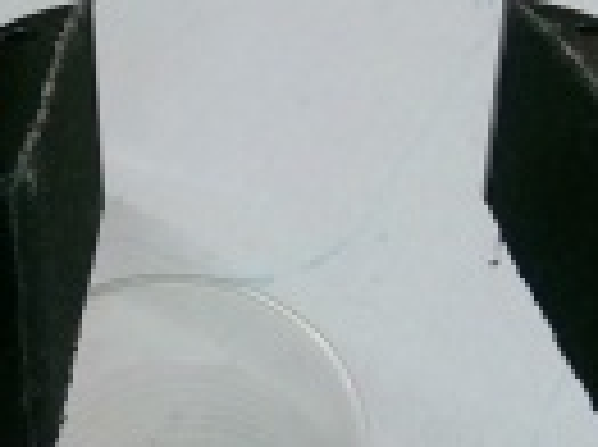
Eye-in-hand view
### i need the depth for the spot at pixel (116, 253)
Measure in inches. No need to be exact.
12in.

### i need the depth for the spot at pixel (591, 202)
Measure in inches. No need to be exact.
4in.

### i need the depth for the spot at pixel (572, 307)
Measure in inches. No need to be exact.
4in.

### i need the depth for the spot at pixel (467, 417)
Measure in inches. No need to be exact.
10in.

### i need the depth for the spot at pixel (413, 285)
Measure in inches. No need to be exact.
12in.

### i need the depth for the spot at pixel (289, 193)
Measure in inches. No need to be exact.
13in.

